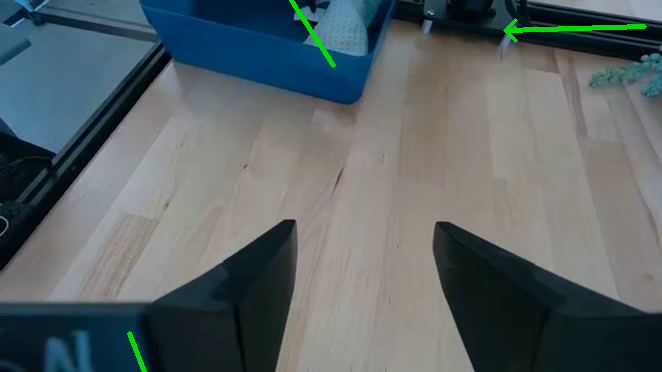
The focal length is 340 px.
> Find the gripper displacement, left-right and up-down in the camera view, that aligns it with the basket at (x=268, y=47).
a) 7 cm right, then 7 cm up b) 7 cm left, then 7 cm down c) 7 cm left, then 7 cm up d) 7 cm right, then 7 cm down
c)
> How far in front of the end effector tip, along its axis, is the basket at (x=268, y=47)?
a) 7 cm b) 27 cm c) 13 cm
b)
